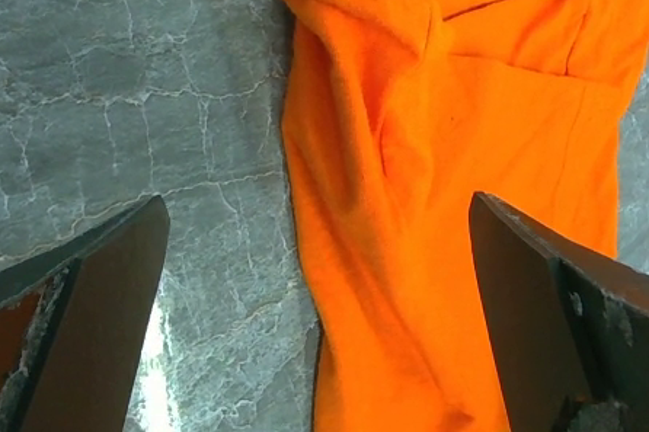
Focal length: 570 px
* **fingertip-to-orange cloth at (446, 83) distance:** 11.7 centimeters.
